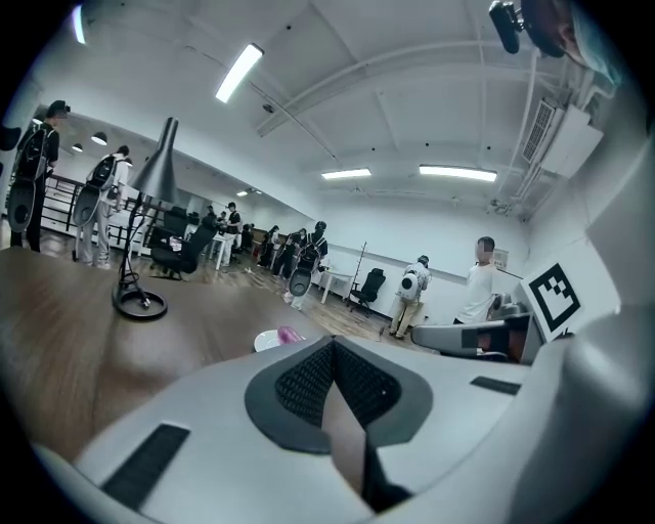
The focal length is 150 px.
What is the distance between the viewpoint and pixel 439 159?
2271mm

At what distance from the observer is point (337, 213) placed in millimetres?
4691

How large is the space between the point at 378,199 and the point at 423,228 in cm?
148.7

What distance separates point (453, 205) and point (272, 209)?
5.563 meters

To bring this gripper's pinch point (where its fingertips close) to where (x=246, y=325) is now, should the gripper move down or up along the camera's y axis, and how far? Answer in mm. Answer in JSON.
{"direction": "down", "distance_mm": 139}

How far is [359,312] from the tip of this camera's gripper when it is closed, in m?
3.629

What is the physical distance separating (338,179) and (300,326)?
173.61 inches

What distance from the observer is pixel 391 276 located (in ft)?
11.777

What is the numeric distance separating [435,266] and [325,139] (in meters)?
3.714

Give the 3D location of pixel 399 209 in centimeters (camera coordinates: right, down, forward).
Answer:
(179.7, -133.3, 369.1)

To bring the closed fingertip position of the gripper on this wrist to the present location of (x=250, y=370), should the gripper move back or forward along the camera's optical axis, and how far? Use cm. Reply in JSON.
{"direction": "back", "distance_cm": 5.0}

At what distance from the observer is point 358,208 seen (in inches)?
170.37

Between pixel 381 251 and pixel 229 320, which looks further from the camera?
pixel 381 251

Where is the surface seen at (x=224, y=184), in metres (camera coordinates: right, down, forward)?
(-3.377, -2.454, 4.130)

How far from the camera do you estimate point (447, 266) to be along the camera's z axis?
2.910 metres

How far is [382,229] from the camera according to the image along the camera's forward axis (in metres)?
3.860

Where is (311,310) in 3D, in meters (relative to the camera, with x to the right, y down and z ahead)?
(-0.339, 0.930, 2.805)

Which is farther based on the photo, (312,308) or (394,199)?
(394,199)

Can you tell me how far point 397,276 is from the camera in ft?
11.519

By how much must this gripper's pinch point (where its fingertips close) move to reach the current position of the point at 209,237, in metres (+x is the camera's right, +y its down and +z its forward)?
(-1.627, -0.363, 1.658)

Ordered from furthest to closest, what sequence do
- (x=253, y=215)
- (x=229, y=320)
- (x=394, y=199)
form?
(x=253, y=215) → (x=394, y=199) → (x=229, y=320)

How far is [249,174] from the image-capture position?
3254 mm

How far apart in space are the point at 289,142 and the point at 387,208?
301.4cm

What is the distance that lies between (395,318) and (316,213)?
393.5 cm

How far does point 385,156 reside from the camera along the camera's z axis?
110.43 inches

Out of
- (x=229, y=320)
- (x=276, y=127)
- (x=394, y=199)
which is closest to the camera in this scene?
(x=229, y=320)

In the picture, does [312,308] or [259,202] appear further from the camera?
[259,202]
